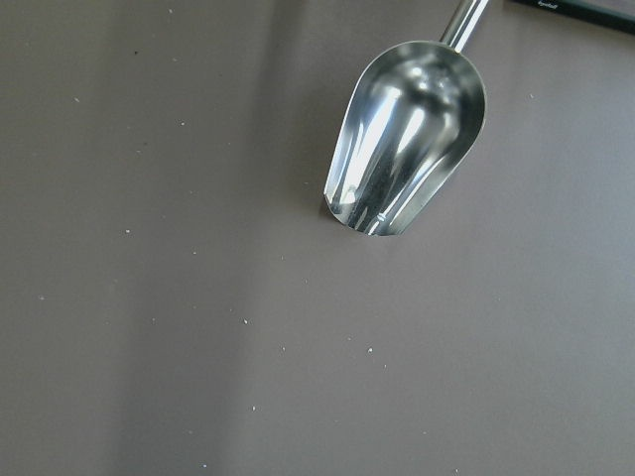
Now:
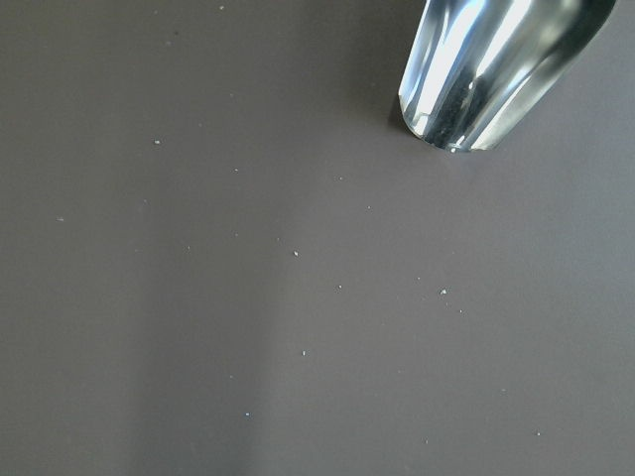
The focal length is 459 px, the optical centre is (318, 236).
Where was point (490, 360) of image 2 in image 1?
[412, 407]
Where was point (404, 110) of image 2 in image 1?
[330, 202]
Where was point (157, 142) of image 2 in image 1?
[127, 231]
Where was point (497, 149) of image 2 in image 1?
[407, 232]
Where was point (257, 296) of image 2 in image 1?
[213, 359]
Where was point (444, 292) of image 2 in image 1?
[370, 349]
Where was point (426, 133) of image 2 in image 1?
[349, 220]
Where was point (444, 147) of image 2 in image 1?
[364, 231]
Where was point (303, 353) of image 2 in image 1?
[252, 408]
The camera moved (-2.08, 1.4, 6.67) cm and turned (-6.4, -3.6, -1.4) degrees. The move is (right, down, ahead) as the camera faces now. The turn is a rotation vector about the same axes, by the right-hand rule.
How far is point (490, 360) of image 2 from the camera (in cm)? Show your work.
Same point in image 1: (412, 407)
Lens distortion: small
With the camera's turn undone = (412, 407) rotated by (6.4, 3.6, 1.4) degrees = (435, 355)
Shift in x = 435 − 490 = -55 px
Pixels from centre = 435 − 318 = 117 px
Depth = (focal length × move right − pixels from centre × move ahead) ÷ shift = (459 × (-2.08) − 117 × 6.67) ÷ (-55) = (-954.72 − 780.39) ÷ (-55) = -1735.11 ÷ (-55) = 31.5 cm
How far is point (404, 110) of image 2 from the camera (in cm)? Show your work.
Same point in image 1: (330, 202)
Lens distortion: small
With the camera's turn undone = (330, 202) rotated by (6.4, 3.6, 1.4) degrees = (361, 150)
Shift in x = 361 − 404 = -43 px
Pixels from centre = 361 − 318 = 43 px
Depth = (focal length × move right − pixels from centre × move ahead) ÷ shift = (459 × (-2.08) − 43 × 6.67) ÷ (-43) = (-954.72 − 286.81) ÷ (-43) = -1241.53 ÷ (-43) = 28.9 cm
